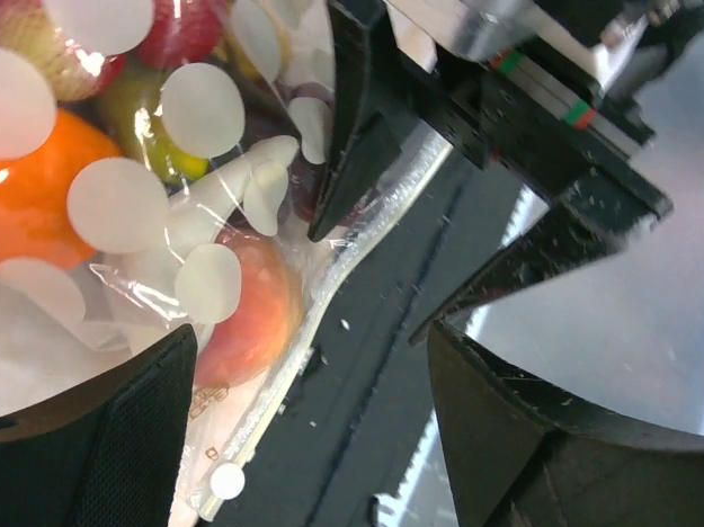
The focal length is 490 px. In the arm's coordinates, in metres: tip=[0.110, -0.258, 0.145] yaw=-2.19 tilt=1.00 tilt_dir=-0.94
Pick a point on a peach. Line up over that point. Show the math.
Peach: at (252, 335)
Spot straight below the gripper: (259, 325)
Offset right in the image ~ -0.002 m
Offset up in the image ~ -0.004 m
Image right, in the arm's axes = (cos(yaw), sin(yaw)) = (cos(-2.19), sin(-2.19)) = (-0.580, -0.814)
Image up, in the arm's axes = (-sin(yaw), cos(yaw)) = (0.814, -0.580)
Move = offset right * image right + offset up * image up = -0.002 * (-0.580, -0.814) + (-0.004) * (0.814, -0.580) = (-0.002, 0.004) m
Goal = tip + move = (0.110, -0.258) + (-0.002, 0.004) = (0.108, -0.254) m
Distance to move = sqrt((-0.002)**2 + 0.004**2) = 0.004 m
Lined up before the move (within 0.02 m)? 0.004 < 0.02, so yes
